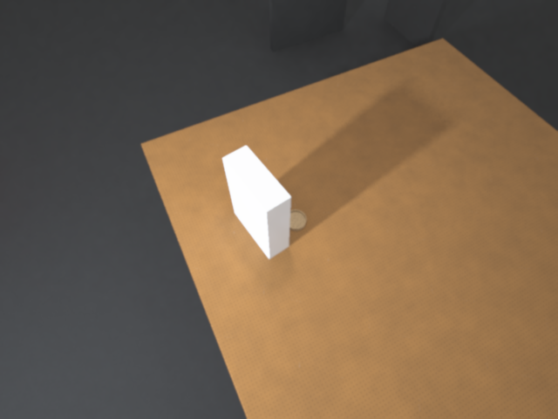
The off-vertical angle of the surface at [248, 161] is 90 degrees.
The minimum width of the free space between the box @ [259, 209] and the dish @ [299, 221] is 2.9 cm.
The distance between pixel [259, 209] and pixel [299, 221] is 23.9 cm.
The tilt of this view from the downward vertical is 31 degrees.
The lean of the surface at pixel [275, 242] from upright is 0 degrees.
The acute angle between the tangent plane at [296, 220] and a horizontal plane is 0 degrees.
